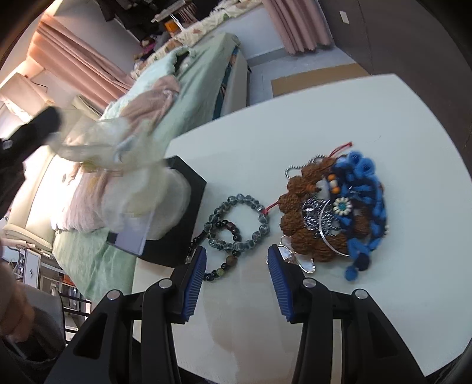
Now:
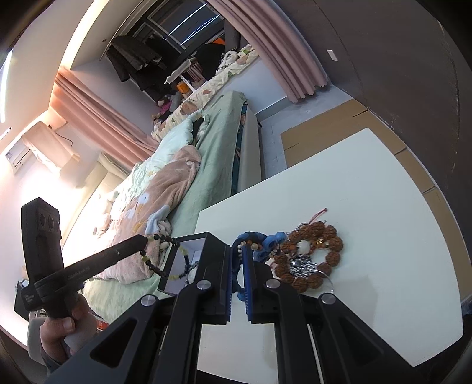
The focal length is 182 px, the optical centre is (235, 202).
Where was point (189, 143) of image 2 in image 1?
[170, 74]
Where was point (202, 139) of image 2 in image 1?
[184, 71]
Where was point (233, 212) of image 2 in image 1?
[214, 137]
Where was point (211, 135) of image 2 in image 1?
[196, 68]
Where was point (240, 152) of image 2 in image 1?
[225, 89]
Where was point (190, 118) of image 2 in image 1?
[175, 51]
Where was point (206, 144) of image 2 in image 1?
[188, 76]
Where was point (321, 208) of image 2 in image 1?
[345, 142]
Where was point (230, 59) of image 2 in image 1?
[229, 2]
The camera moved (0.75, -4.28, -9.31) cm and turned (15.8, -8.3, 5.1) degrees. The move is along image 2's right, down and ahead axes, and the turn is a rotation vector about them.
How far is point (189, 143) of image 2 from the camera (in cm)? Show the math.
Match in image 1: (170, 74)
Lens distortion: too large to triangulate
Depth ≈ 90.3 cm
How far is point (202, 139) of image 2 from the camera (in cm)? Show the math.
Match in image 1: (184, 71)
Lens distortion: too large to triangulate
Depth ≈ 92.1 cm
